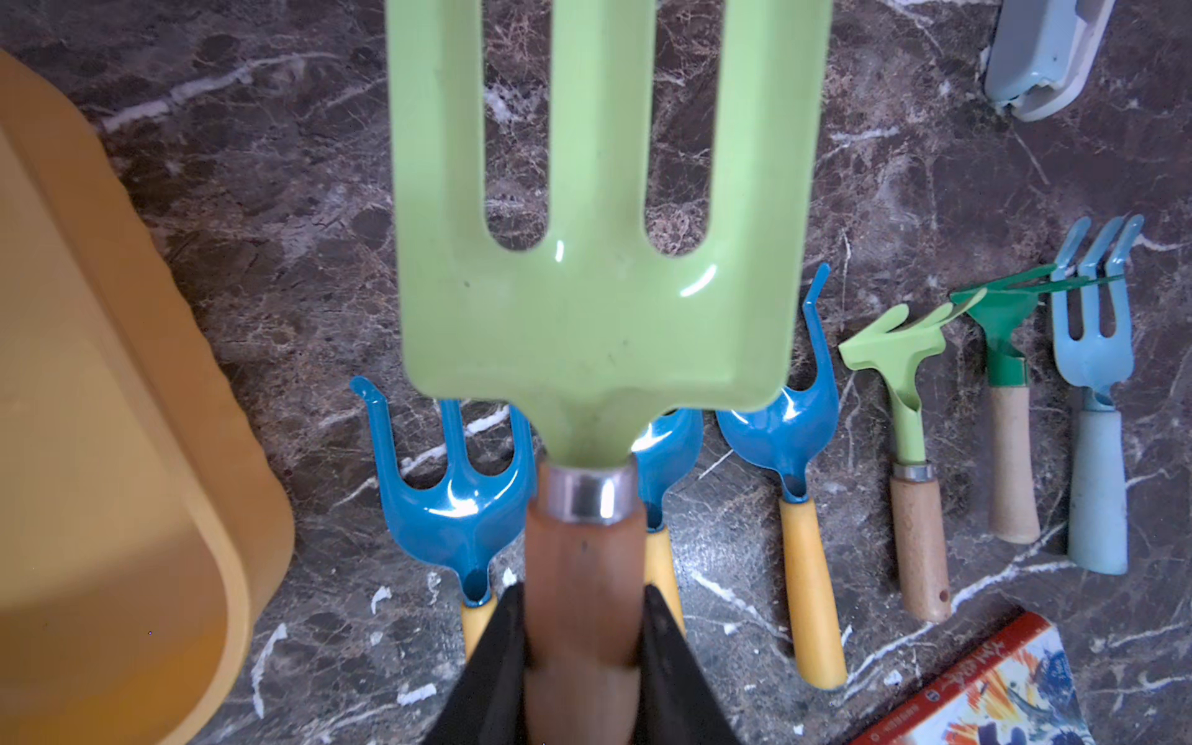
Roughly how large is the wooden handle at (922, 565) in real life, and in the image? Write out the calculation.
Actual size ≈ 7.7 cm
Edge pixels: (914, 482), (928, 621)
Size in pixels = √((928 - 914)² + (621 - 482)²) = 140 px
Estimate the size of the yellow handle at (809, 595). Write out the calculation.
Actual size ≈ 9.8 cm
Edge pixels: (794, 504), (825, 689)
Size in pixels = √((825 - 794)² + (689 - 504)²) = 188 px
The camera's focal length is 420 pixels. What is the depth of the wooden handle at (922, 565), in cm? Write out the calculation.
Depth = focal length × actual size / size in pixels = 420 × 7.7 / 140 = 23.1 cm
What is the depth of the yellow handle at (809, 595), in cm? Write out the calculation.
Depth = focal length × actual size / size in pixels = 420 × 9.8 / 188 = 21.9 cm
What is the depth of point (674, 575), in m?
0.214
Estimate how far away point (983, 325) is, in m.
0.255
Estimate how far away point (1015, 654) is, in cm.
26.7
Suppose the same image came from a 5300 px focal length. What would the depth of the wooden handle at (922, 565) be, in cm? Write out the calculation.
Depth = focal length × actual size / size in pixels = 5300 × 7.7 / 140 = 291.5 cm
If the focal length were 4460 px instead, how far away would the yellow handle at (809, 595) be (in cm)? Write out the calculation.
Depth = focal length × actual size / size in pixels = 4460 × 9.8 / 188 = 232.5 cm
